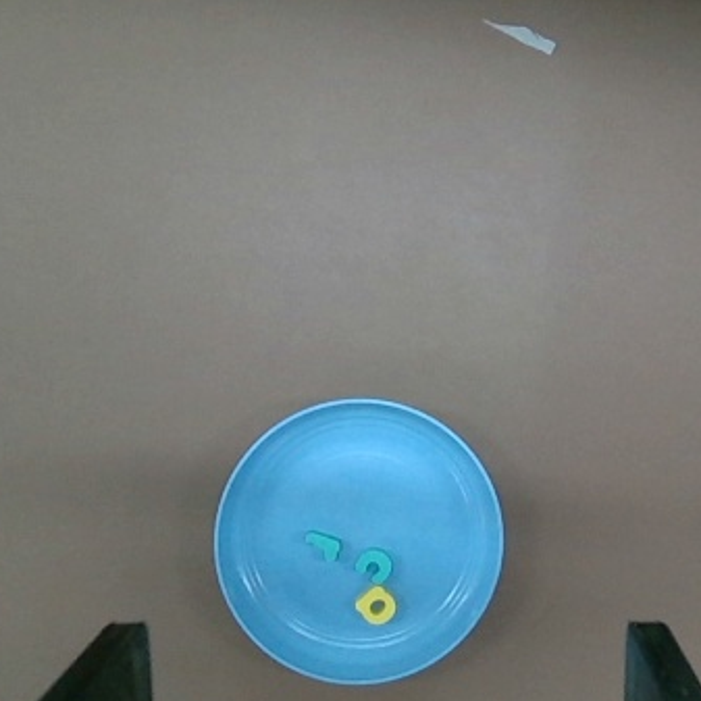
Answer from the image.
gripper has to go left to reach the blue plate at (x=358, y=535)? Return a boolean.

true

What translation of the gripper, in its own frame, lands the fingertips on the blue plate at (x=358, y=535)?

left 1.9 inches; down 4.5 inches; forward 15.7 inches

